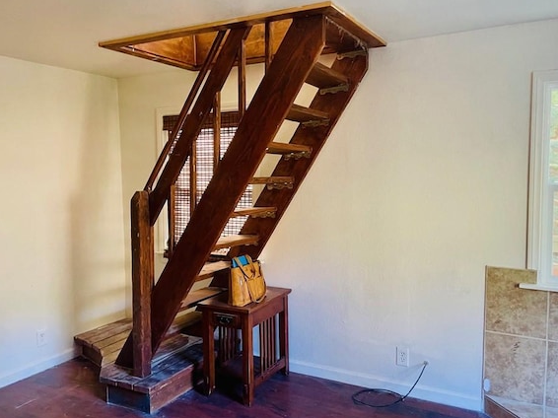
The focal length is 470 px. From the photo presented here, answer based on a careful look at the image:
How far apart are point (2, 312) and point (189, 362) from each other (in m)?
1.37

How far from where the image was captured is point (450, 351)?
9.75ft

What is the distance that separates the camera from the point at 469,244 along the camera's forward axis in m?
2.88

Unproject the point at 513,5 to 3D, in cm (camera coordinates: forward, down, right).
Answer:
(236, -103, 118)

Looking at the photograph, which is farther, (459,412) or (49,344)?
(49,344)

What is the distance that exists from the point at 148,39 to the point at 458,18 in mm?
1802

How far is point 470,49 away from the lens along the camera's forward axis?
111 inches

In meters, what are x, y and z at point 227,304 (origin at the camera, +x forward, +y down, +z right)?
(3.10, 0.62, -0.34)

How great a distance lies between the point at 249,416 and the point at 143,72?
284cm

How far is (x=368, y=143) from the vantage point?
3.17 metres

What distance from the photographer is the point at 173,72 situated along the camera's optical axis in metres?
3.96

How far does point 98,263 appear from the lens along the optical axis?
4133 mm

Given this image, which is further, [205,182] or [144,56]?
[205,182]

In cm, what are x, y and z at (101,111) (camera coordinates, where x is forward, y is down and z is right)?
(409, -83, -153)

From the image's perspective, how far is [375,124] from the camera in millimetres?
3141

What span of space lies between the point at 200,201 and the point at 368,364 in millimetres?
1610

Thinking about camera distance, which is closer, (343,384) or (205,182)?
(343,384)

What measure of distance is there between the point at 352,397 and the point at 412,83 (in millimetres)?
2087

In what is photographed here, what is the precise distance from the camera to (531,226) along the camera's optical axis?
2689 mm

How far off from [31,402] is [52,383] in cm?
29

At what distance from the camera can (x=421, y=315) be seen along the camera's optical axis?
305 cm
